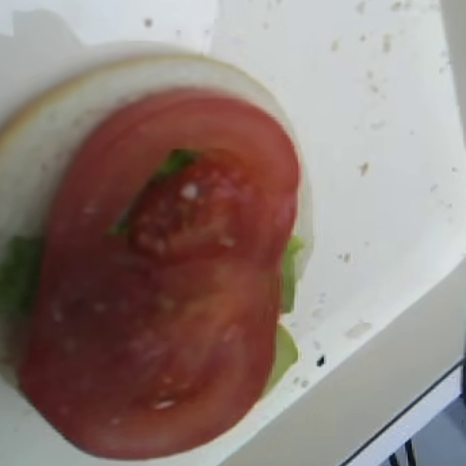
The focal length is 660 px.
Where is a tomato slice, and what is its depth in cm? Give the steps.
Pixel: (149, 355)
Opposite edges: (128, 458), (199, 91)
Apparent size = sqrt((199 - 128)^2 + (458 - 91)^2) = 374 px
Physical size ≈ 8.8 cm
Depth = focal length * physical size / apparent size = 660 * 8.8 / 374 = 15.5 cm
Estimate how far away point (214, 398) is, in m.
0.164
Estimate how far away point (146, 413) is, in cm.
15.7
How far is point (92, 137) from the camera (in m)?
0.141
